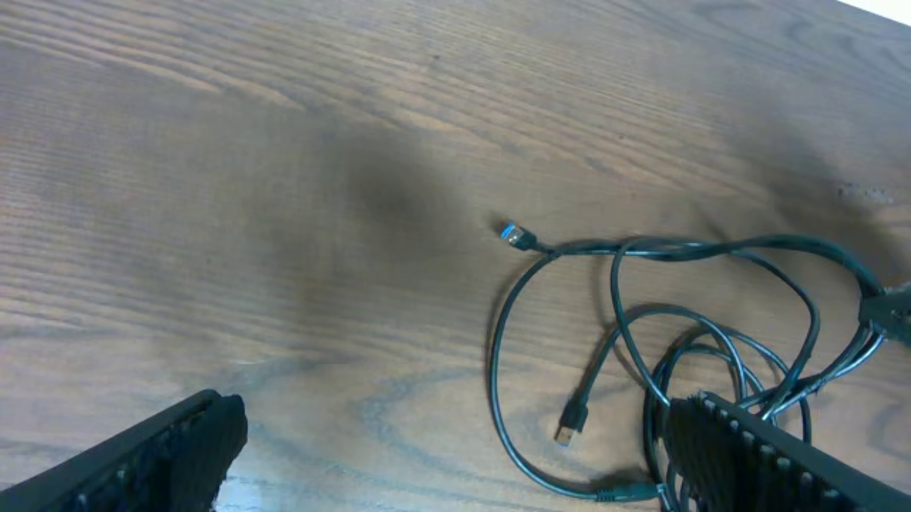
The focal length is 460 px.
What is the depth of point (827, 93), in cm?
55.2
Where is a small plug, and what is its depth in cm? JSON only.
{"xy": [523, 241], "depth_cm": 37.3}
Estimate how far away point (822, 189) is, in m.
0.493
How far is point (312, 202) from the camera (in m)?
0.338
